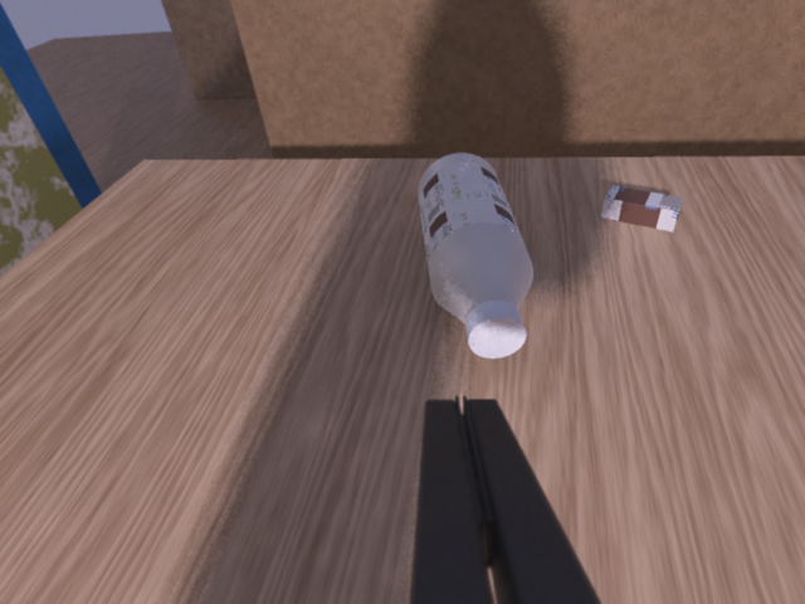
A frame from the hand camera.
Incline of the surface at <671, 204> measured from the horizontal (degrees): 2
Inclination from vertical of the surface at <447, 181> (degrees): 68
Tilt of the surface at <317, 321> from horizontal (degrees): 0
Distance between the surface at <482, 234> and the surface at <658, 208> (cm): 16.3
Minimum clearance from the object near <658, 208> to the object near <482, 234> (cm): 7.8
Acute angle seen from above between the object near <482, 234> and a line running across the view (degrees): 87
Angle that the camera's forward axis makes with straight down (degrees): 50
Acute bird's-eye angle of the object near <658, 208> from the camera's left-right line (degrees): 32
